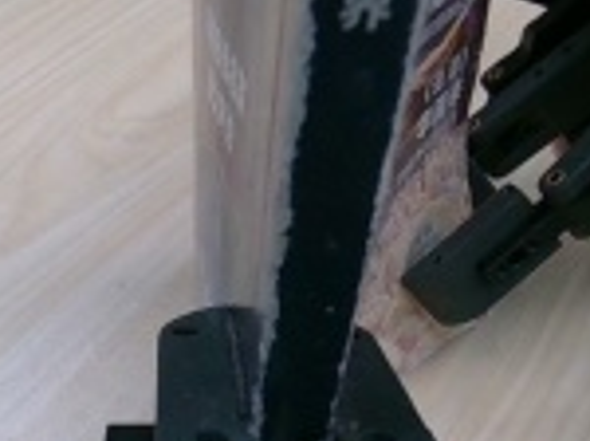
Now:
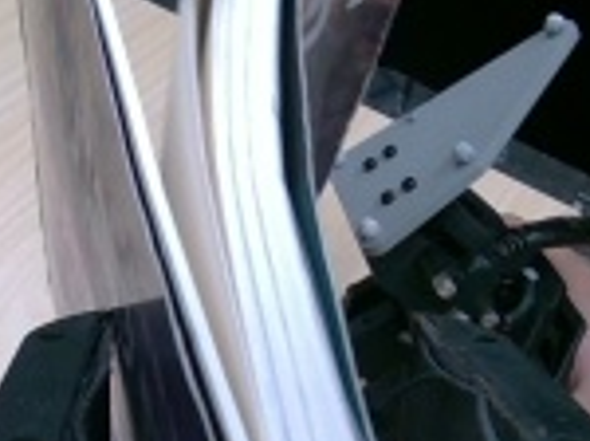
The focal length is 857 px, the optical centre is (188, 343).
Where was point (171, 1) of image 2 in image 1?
hidden
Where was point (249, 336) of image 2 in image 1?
moved
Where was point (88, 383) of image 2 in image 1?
on the gripper
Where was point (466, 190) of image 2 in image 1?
out of view
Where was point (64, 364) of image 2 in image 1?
on the gripper
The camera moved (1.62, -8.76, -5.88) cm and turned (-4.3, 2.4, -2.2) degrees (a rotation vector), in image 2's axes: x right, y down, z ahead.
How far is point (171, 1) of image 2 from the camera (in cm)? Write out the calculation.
Same point in image 1: hidden, so can't triangulate
Depth ≈ 153.8 cm
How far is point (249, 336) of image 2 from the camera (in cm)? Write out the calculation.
Same point in image 1: it moved, so can't triangulate
Depth ≈ 8.7 cm
